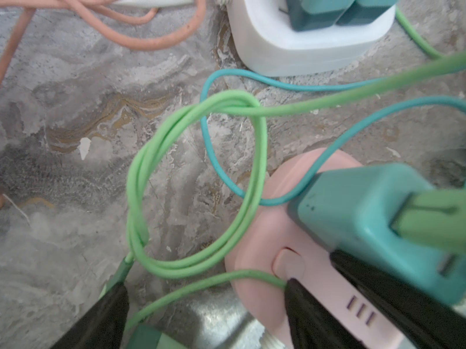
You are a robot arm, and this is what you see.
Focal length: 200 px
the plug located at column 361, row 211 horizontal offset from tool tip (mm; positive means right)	46
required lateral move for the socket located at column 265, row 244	right
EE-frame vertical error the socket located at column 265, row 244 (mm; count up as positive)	15
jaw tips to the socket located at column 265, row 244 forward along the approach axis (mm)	13
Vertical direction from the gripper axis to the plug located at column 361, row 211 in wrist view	up
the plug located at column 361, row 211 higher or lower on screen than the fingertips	higher
